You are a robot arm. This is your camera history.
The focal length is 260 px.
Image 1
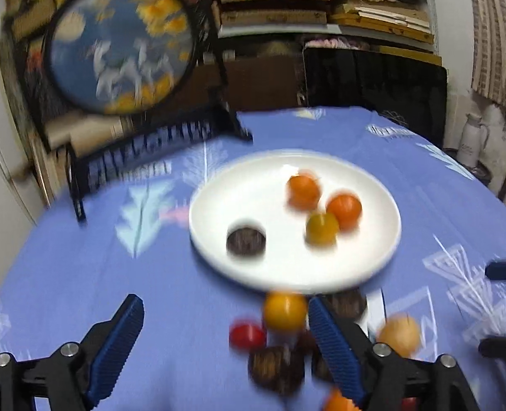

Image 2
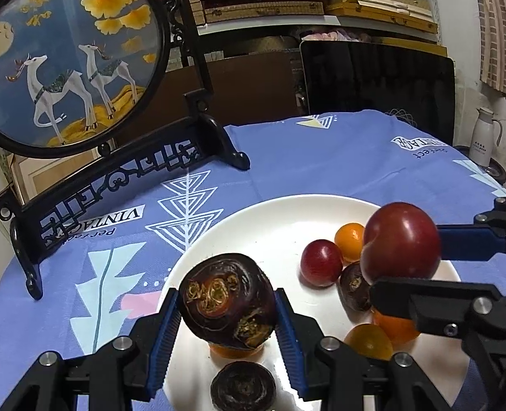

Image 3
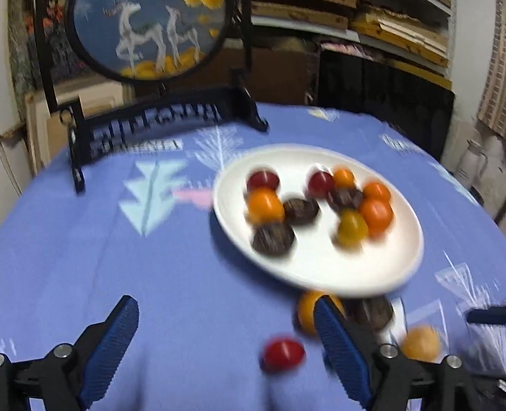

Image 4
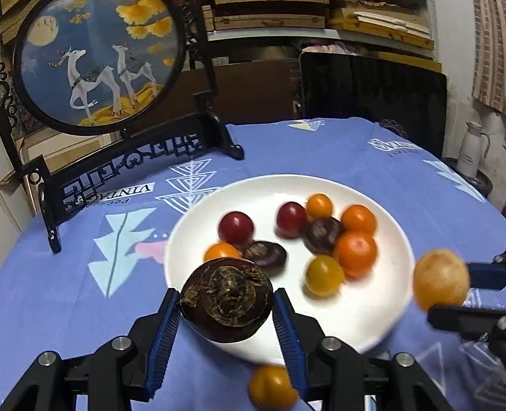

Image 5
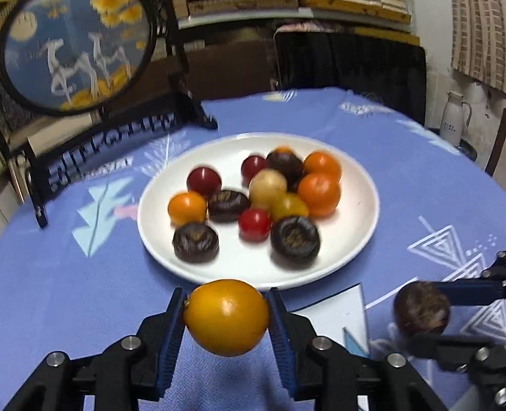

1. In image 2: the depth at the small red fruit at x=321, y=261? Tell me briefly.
Roughly 7.7 in.
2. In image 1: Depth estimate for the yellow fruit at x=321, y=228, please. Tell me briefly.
Looks like 10.2 in.
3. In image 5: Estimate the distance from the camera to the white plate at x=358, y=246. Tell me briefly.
The depth is 7.5 in.
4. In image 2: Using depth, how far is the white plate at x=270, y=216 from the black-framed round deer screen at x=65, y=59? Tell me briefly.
Around 13.1 in, point to point.
